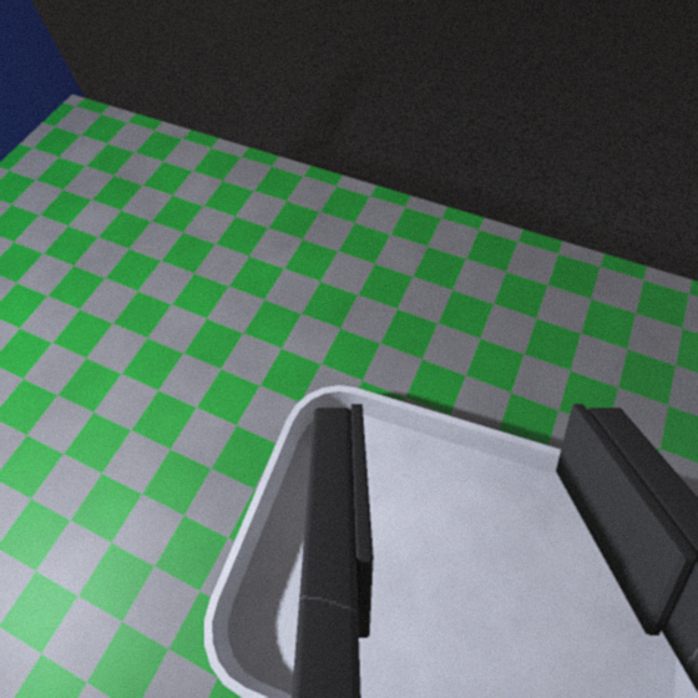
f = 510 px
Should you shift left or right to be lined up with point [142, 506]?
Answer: Left.
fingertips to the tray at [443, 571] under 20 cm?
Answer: No.
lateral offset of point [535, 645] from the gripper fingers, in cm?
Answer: 8.7 cm right.
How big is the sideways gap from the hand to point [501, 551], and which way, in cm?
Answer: 7.6 cm right.
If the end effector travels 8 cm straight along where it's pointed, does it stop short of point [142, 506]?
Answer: Yes.
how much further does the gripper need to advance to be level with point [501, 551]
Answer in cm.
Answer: 14.7 cm.
